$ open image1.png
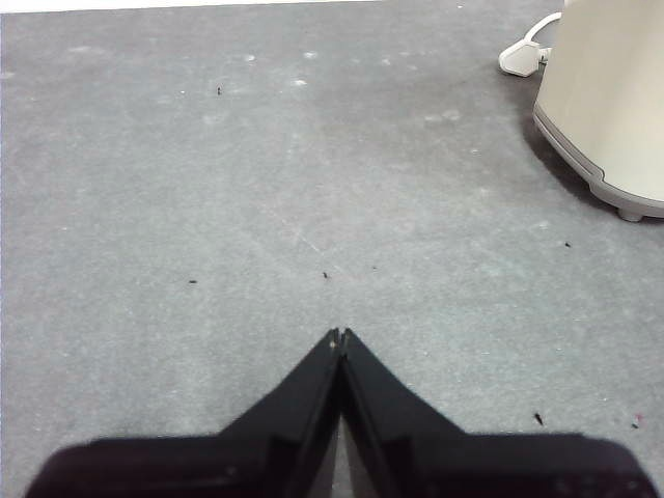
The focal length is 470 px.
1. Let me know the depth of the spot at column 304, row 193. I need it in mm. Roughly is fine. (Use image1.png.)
roughly 323 millimeters
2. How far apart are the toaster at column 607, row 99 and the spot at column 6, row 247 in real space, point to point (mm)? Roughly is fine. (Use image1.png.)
roughly 364 millimeters
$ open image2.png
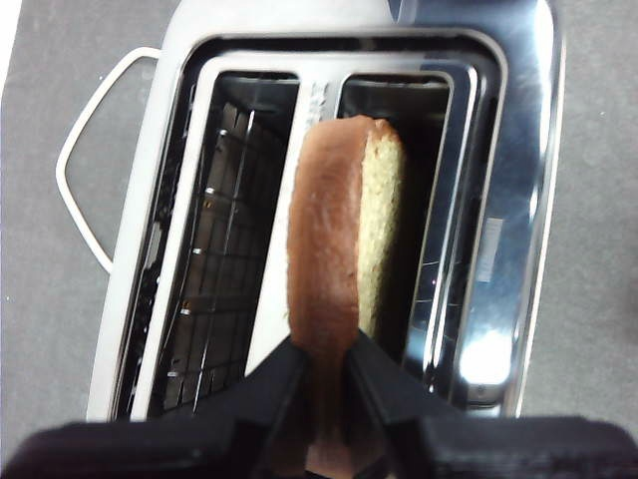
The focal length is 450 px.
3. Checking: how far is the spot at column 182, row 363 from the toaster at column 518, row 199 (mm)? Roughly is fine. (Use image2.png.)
roughly 143 millimeters
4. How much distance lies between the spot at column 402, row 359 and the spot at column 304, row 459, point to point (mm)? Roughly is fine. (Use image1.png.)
roughly 153 millimeters
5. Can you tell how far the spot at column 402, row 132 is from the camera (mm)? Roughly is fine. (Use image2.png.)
roughly 182 millimeters
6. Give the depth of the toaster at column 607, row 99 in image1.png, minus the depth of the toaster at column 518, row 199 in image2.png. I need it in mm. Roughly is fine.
144 millimeters
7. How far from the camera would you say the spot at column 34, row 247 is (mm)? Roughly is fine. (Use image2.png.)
roughly 467 millimeters
